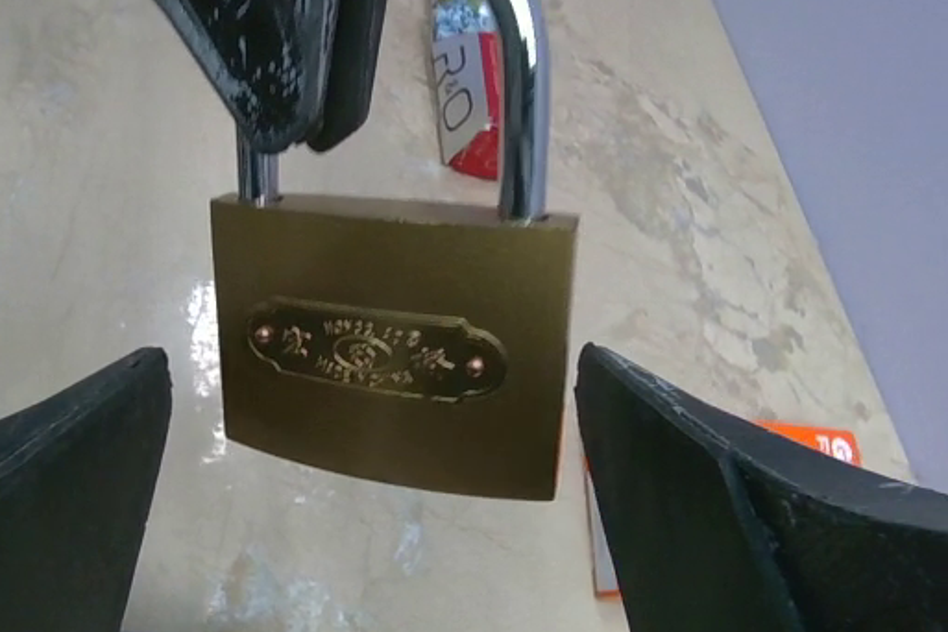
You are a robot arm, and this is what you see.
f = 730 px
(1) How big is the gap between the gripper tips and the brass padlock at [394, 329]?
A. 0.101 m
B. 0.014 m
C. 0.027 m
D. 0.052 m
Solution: C
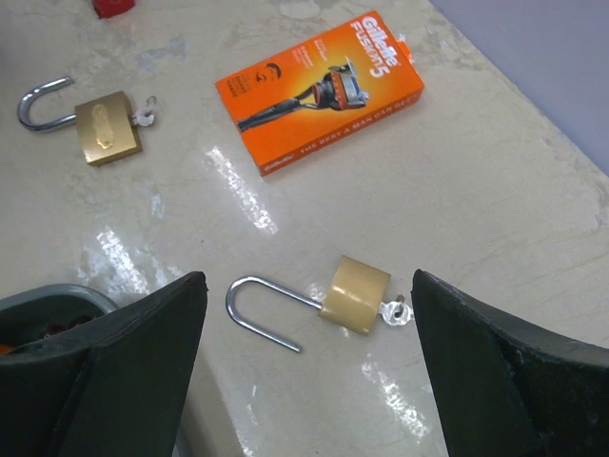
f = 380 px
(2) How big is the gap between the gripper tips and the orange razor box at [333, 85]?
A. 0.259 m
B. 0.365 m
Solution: A
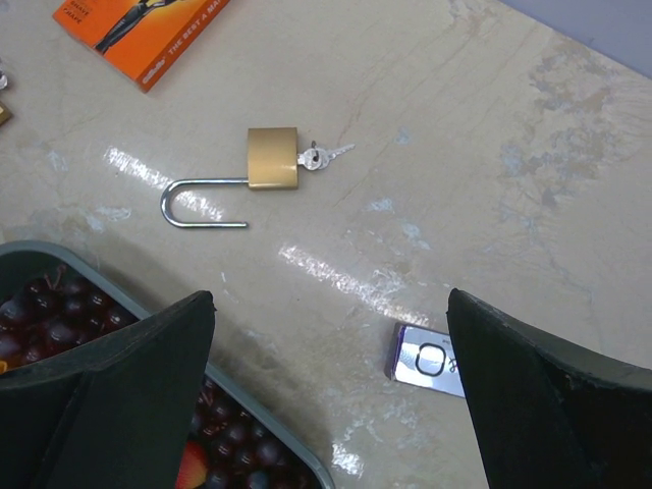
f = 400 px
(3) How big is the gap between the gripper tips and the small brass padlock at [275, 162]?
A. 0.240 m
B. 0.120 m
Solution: A
